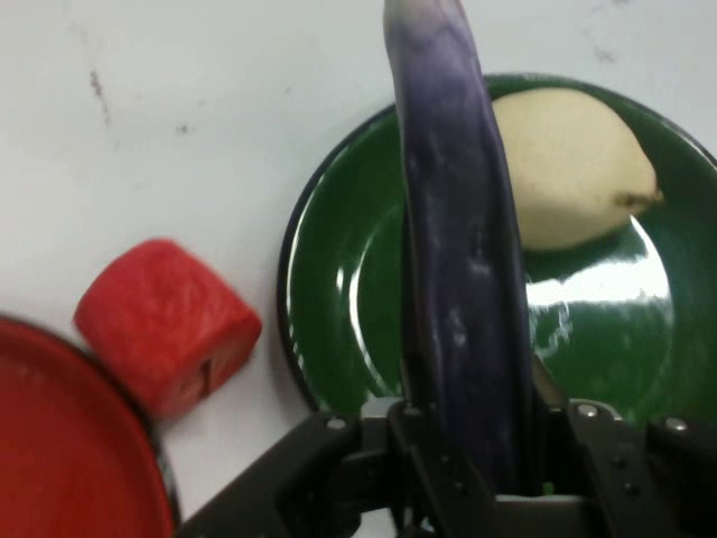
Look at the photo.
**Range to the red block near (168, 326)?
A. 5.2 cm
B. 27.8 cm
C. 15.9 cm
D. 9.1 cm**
B.

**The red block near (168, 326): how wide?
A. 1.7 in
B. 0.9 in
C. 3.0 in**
C.

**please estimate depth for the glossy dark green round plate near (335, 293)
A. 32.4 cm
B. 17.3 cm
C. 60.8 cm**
A.

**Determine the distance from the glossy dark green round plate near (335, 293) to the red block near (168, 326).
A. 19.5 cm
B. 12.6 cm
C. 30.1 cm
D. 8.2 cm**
D.

